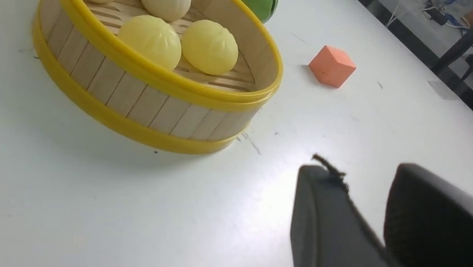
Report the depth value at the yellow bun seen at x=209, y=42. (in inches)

Approximately 17.5 inches

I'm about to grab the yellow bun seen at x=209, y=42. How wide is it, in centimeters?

Approximately 5.4 centimeters

